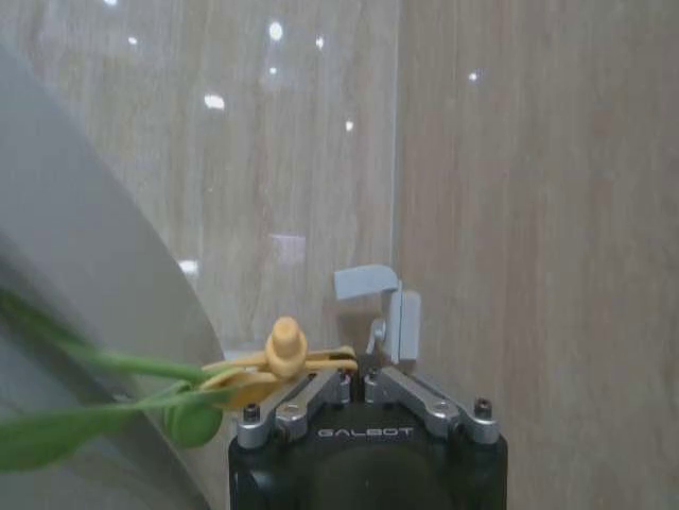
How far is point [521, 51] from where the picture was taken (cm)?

That's 34.9 centimeters.

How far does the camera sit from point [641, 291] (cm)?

Depth: 21.6 centimeters.

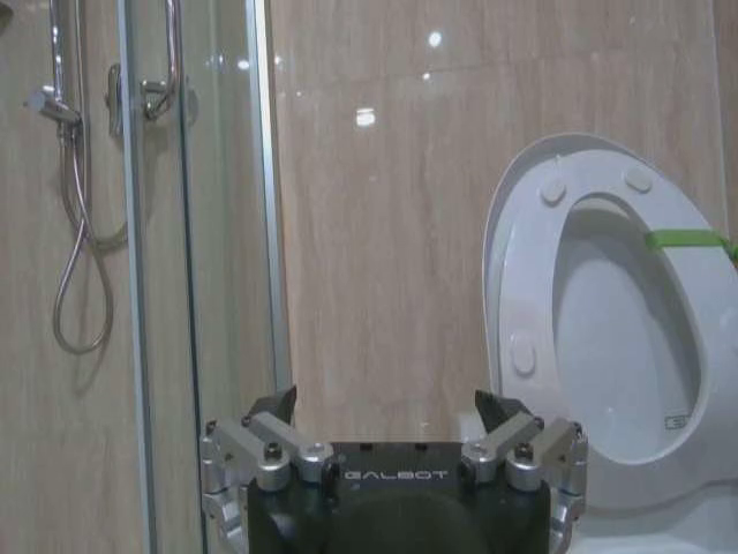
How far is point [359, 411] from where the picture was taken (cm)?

That's 81.6 centimeters.

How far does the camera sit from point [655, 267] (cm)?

Depth: 57.7 centimeters.

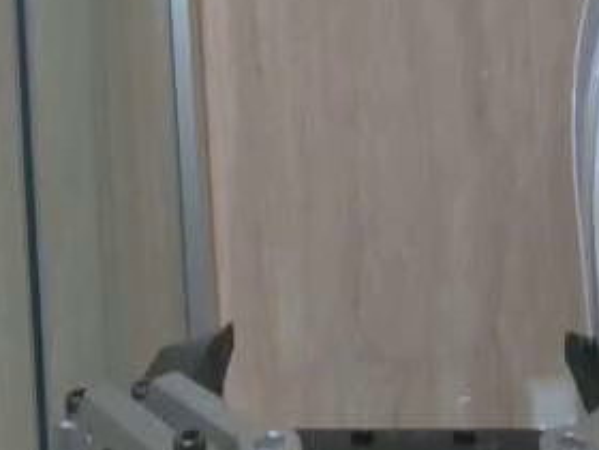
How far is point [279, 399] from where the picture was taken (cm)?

That's 83.7 centimeters.

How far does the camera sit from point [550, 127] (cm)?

Depth: 82.3 centimeters.

